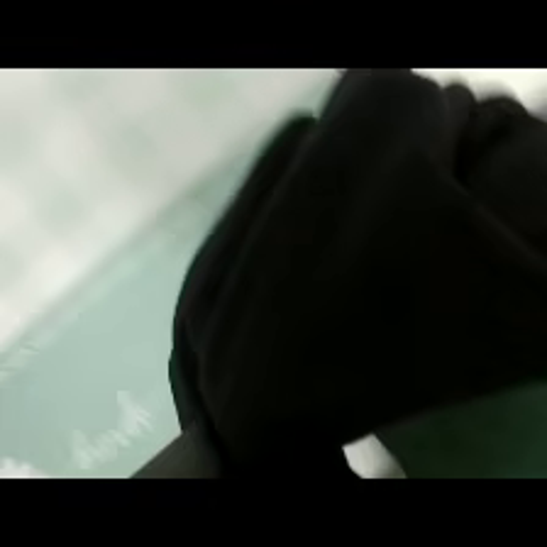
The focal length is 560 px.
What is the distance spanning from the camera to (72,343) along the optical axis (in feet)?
1.779

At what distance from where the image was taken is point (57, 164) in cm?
51.6

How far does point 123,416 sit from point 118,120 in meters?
0.278

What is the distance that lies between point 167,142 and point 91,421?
0.918ft

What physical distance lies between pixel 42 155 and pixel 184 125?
0.139 metres

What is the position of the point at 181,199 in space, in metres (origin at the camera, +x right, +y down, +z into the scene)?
(-0.049, -0.093, 0.495)

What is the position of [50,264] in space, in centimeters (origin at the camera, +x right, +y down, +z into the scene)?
(-17.9, -3.7, 53.6)

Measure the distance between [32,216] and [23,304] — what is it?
86mm

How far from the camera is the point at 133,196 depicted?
0.506 meters

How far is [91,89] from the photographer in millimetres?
497

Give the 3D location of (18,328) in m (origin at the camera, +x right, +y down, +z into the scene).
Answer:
(-0.216, 0.024, 0.552)

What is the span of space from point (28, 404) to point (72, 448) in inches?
2.47

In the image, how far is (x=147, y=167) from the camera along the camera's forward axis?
0.497m

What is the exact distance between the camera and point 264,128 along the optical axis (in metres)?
0.462

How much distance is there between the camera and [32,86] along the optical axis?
507 millimetres

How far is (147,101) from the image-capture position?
48.6 cm

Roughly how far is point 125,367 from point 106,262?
10.2 cm

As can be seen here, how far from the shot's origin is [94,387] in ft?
1.794
